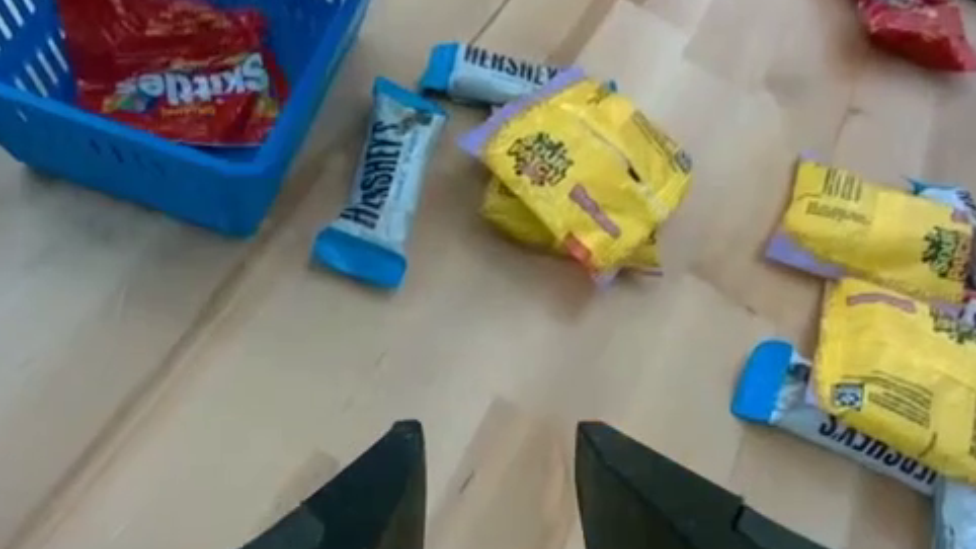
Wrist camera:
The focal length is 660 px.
(1) Turning the picture a quarter turn clockwise, is the yellow packet located at (904, 359) then above or below the red candy located at (179, 75)?
Solution: below
(2) A scan reads the image's pixels row by row starting from the top. Which does it reach first, the yellow packet located at (904, 359) or the yellow pack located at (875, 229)?
Solution: the yellow pack
(3) The yellow pack lands on which side, right or left, if the image is flipped top-to-bottom?
Solution: right
(4) In a copy of this image mirrored top-to-bottom, is the yellow pack to the right or left of the red candy located at (179, 75)?
Solution: right
